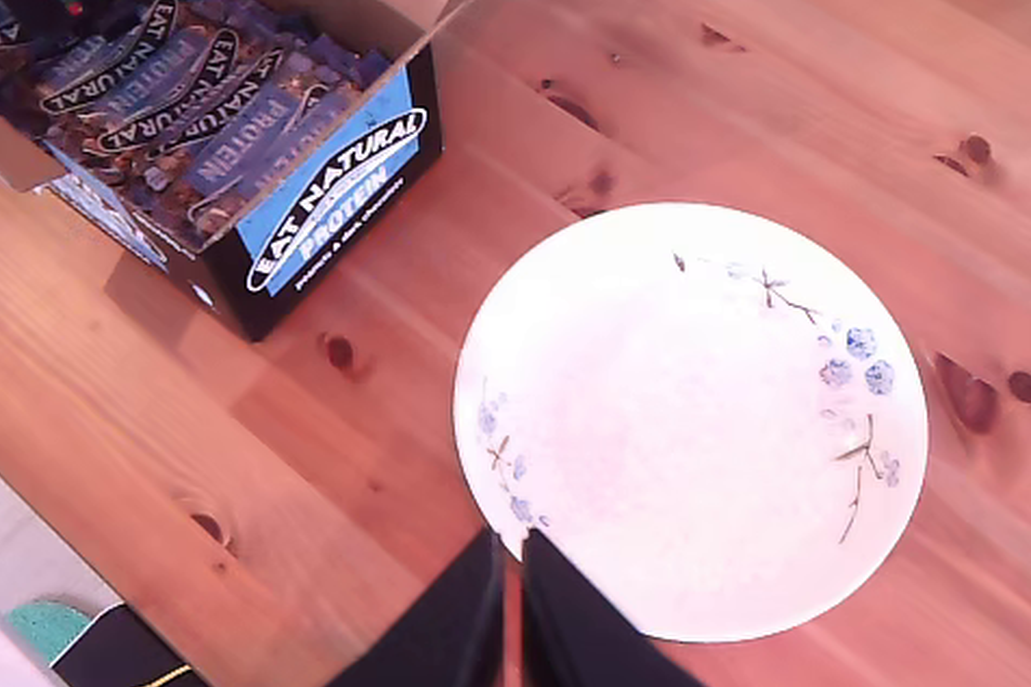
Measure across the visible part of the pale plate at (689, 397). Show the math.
Physical size ≈ 19.5 cm
Edge pixels: (489, 294), (898, 539)
Size in pixels = √((898 − 489)² + (539 − 294)²) = 477 px
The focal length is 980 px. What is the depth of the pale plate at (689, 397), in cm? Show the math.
Depth = focal length × physical size / size in pixels = 980 × 19.5 / 477 = 40.1 cm
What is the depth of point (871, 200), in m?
0.490
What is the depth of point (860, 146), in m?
0.503
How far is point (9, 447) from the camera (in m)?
0.447
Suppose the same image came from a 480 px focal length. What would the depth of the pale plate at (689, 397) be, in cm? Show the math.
Depth = focal length × physical size / size in pixels = 480 × 19.5 / 477 = 19.6 cm
